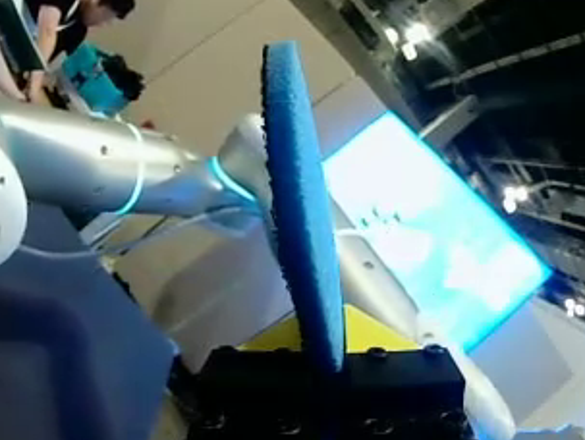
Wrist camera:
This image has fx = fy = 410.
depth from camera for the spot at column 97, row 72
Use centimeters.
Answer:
160
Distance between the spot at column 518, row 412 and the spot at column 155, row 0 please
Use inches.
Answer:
137
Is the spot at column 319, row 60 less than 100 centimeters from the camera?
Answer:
No
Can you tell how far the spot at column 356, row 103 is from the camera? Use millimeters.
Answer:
2078
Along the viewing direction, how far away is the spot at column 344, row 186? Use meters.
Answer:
1.77
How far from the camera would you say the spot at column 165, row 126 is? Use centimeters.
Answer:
218
